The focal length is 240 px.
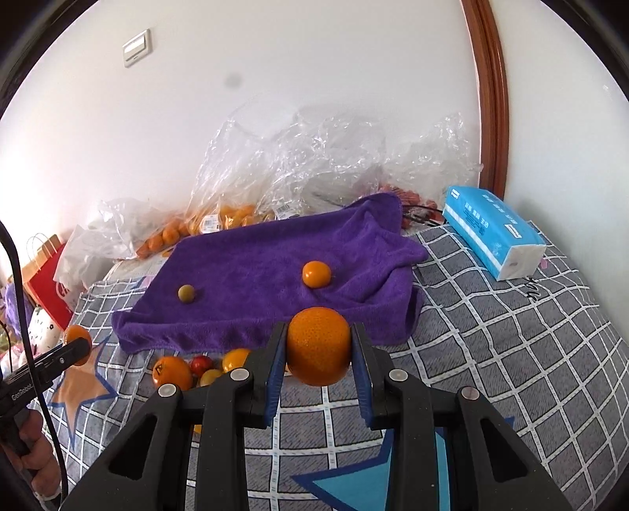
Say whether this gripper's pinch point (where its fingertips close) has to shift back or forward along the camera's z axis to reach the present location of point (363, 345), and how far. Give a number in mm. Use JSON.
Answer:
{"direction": "back", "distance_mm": 30}

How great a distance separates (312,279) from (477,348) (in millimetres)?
190

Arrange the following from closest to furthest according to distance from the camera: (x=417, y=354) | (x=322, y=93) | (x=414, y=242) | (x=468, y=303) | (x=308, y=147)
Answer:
1. (x=417, y=354)
2. (x=468, y=303)
3. (x=414, y=242)
4. (x=308, y=147)
5. (x=322, y=93)

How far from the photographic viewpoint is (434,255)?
299 millimetres

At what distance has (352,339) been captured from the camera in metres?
0.111

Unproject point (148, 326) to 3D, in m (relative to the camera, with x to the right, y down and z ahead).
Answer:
(-0.194, 0.066, 0.220)

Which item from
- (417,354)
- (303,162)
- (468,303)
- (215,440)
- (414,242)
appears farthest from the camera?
(303,162)

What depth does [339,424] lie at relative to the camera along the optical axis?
159mm

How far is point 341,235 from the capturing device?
1.173 ft

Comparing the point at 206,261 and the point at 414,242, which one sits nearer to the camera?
the point at 414,242

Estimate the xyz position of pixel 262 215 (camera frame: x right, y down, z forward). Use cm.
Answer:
(-9.8, -9.0, 40.3)

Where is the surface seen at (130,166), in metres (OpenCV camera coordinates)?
(-0.493, -0.265, 0.448)

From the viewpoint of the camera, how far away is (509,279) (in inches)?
9.34

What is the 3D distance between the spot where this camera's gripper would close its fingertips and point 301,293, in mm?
151

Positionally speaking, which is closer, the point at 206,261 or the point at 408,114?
the point at 206,261

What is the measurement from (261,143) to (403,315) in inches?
15.26

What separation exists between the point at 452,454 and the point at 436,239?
0.310 metres

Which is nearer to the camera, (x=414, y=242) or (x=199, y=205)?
(x=414, y=242)

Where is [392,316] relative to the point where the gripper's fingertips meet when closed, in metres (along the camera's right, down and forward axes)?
(0.063, 0.006, 0.075)

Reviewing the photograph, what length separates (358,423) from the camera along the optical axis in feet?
0.517

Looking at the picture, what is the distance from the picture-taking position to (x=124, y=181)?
46.8 cm

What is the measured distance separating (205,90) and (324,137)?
13.65 inches

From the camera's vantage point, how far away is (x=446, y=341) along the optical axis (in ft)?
0.627

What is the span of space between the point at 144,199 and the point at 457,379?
72.6cm

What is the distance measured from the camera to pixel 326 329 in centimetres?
10.8

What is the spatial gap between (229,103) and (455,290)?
0.527 meters

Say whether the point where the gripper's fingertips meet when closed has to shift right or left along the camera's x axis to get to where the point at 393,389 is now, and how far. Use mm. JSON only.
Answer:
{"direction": "right", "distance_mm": 24}
